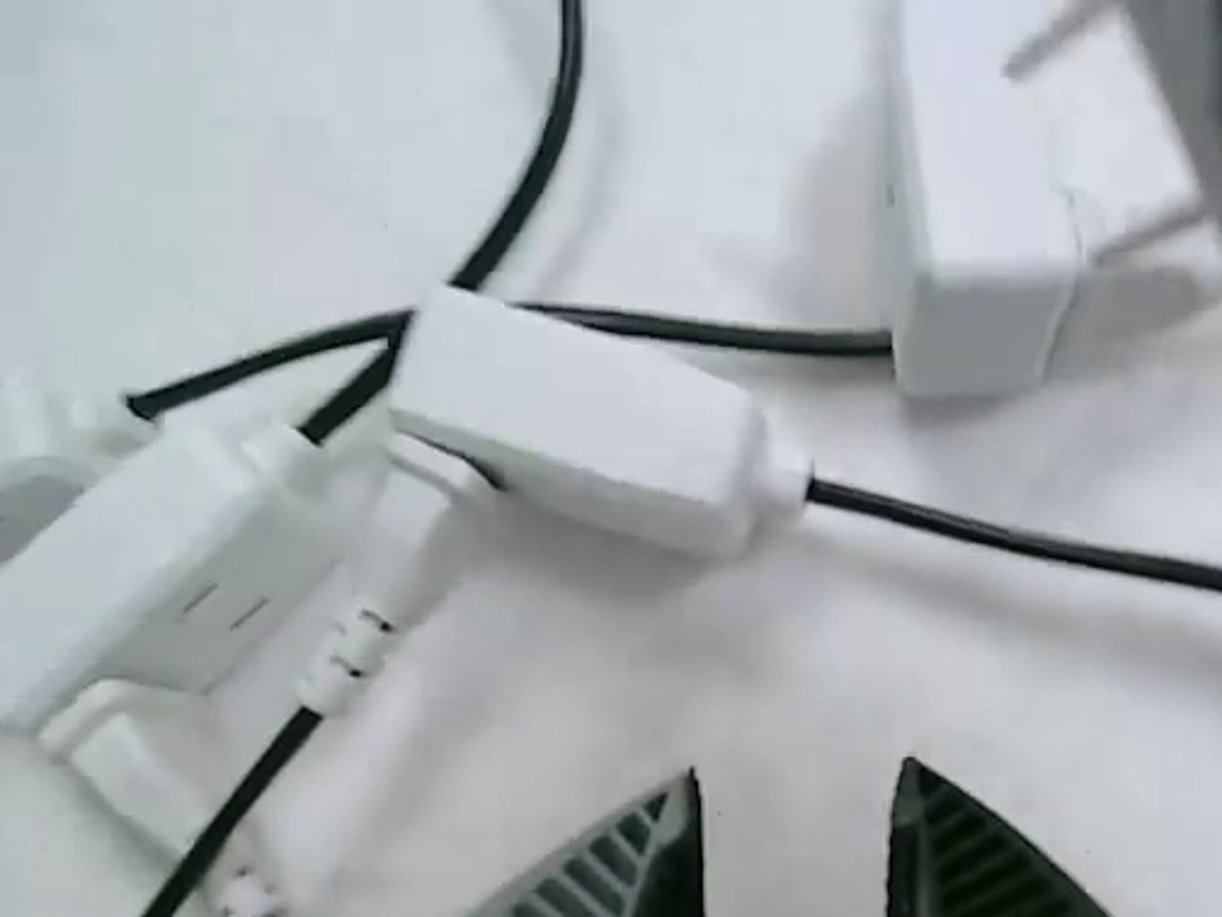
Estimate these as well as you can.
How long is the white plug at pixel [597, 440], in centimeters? Around 5.2 centimeters
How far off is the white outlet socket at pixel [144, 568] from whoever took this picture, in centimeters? Around 14.1 centimeters
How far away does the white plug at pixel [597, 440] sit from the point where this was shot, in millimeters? Around 130 millimeters
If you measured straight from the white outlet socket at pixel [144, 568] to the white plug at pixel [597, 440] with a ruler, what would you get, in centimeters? Around 6.2 centimeters
